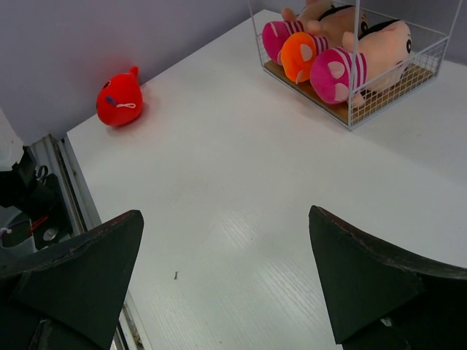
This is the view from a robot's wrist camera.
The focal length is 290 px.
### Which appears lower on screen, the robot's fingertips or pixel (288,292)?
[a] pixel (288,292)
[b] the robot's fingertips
a

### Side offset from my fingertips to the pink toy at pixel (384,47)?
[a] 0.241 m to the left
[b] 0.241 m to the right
b

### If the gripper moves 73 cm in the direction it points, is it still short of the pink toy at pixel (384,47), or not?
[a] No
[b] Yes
a

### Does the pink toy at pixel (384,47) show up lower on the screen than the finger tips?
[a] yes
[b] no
b

